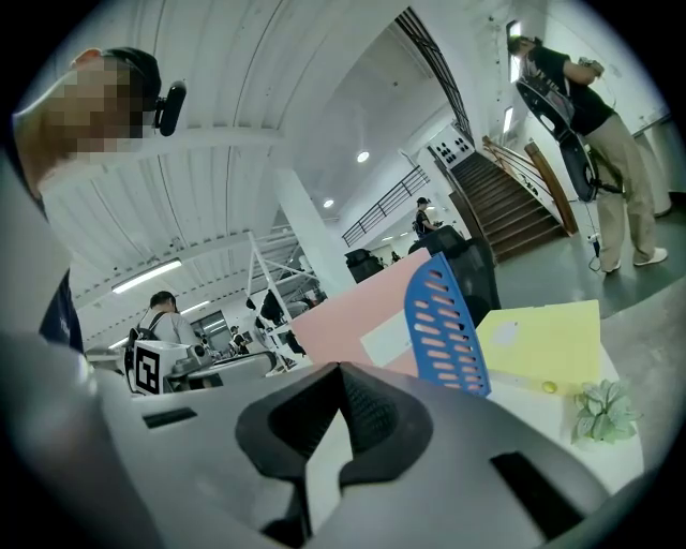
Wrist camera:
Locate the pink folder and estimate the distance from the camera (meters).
column 347, row 307, 0.21 meters

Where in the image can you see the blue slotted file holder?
column 444, row 330

